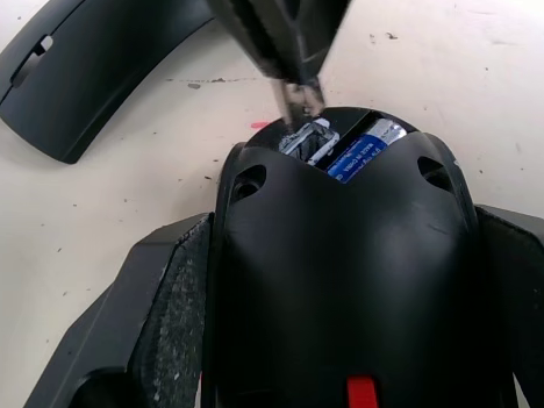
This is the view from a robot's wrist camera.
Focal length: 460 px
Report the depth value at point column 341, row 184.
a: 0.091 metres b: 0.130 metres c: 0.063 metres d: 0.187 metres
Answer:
a
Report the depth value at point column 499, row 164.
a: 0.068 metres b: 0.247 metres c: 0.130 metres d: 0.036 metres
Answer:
c
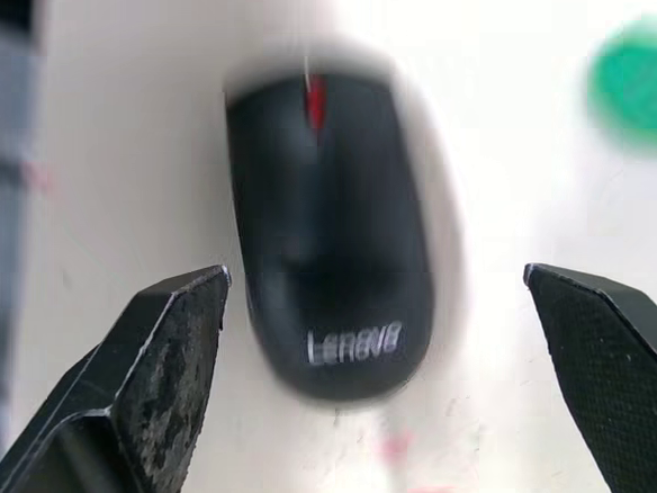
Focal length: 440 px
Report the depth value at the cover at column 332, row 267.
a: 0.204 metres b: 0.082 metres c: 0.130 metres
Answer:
c
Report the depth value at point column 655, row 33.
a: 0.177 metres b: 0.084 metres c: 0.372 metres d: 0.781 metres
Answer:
a
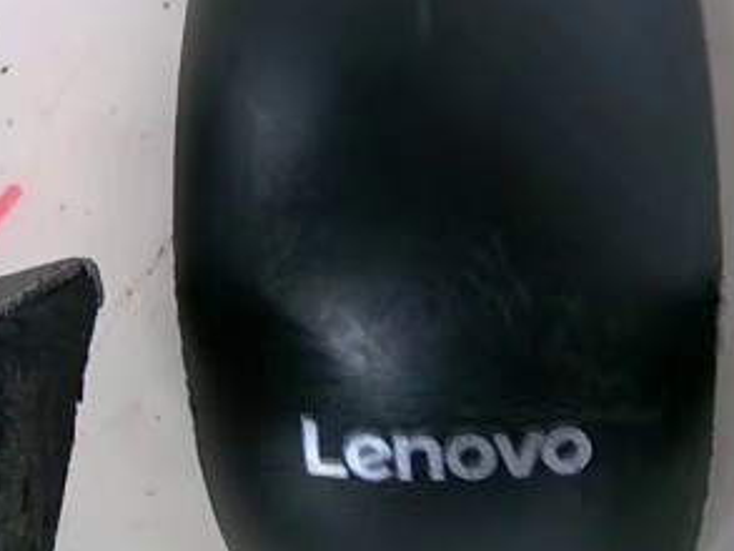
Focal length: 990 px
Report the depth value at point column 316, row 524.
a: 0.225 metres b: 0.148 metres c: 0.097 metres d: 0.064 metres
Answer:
c
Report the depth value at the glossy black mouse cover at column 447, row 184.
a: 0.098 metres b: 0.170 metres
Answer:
a
